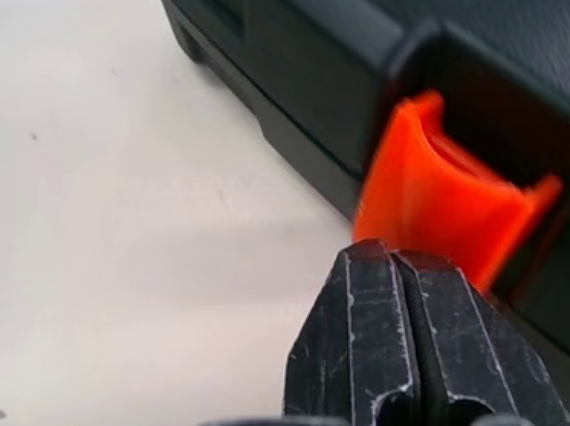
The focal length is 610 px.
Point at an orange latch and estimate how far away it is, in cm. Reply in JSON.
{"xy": [454, 196], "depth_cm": 9.6}
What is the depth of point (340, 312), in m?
0.075
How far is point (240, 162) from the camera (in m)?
0.165
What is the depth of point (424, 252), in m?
0.101
